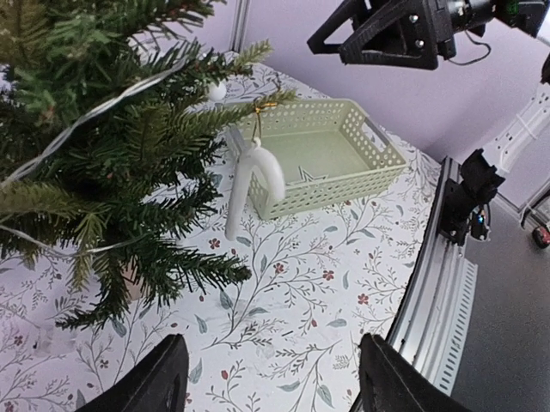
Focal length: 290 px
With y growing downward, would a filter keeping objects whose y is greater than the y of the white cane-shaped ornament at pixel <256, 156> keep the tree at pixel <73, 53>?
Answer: no
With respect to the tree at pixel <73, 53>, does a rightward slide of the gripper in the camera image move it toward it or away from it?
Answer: away from it
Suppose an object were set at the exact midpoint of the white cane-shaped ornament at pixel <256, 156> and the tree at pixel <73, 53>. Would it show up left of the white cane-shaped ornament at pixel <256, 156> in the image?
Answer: yes
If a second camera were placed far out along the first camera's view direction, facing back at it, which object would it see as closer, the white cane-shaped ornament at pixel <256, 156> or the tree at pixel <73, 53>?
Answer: the white cane-shaped ornament
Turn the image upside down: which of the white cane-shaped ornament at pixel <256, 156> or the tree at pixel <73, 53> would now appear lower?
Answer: the tree
